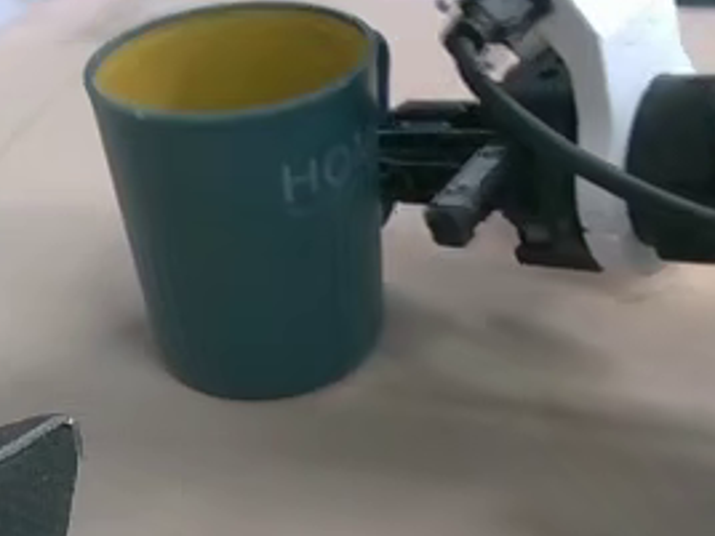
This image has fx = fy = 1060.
How far does the camera sit from the spot at pixel (374, 534)? Roughly is fine. Answer in a sentence.
Answer:
In this image, the depth of the spot at pixel (374, 534) is roughly 26 centimeters.
How far is the spot at pixel (374, 534) from the spot at pixel (265, 116)? Roughly is fine. Answer in a sentence.
Answer:
The spot at pixel (374, 534) and the spot at pixel (265, 116) sit about 11 centimeters from each other.
how far away is the spot at pixel (606, 356) from the camera in this shot
Roughly is fine. Tell me briefly.
Answer:
The depth of the spot at pixel (606, 356) is 33 centimeters.
